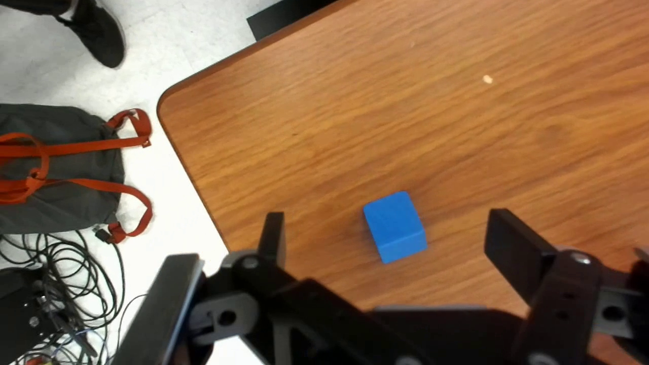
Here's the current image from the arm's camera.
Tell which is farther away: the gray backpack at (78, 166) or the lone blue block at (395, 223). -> The gray backpack
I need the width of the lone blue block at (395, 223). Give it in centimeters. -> 2.9 centimeters
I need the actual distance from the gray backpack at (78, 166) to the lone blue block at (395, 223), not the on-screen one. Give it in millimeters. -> 938 millimeters
